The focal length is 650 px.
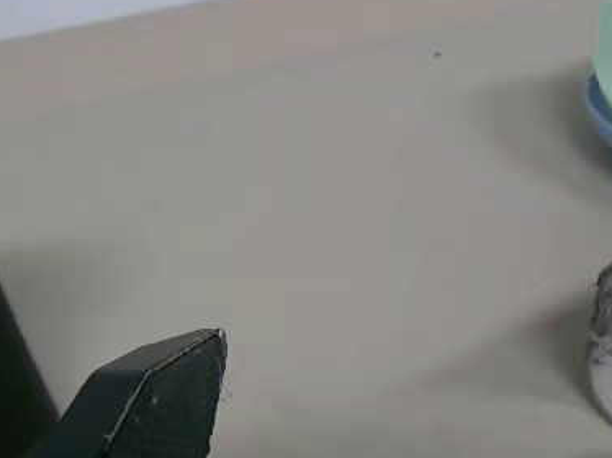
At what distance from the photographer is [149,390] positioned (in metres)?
0.076

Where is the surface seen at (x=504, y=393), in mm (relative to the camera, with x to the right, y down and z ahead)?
(69, 57, 213)

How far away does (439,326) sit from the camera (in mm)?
247

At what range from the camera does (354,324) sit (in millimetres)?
255

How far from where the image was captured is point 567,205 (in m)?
0.304

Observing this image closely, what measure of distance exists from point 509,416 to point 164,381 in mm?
157

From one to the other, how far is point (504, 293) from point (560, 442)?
0.077m

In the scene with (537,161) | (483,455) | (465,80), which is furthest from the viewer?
(465,80)

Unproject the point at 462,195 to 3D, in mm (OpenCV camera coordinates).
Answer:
(80, -17, 325)

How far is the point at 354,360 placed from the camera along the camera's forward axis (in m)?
0.238

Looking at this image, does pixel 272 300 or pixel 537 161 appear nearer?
pixel 272 300

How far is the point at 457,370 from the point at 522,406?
0.028 m

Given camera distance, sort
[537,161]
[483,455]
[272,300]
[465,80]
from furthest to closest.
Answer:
[465,80] > [537,161] > [272,300] > [483,455]

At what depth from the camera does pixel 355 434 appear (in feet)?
0.683

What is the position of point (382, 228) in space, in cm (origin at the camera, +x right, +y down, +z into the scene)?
(3.7, 0.0, 31.1)

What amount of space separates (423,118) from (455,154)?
54 mm

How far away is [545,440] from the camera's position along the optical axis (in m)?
0.194

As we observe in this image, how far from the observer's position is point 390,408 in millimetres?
216

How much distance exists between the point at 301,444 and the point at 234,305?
3.26 inches

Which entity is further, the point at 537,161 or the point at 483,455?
the point at 537,161

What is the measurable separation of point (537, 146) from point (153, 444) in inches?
12.85

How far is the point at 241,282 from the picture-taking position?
0.948 ft

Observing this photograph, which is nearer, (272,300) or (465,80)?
(272,300)
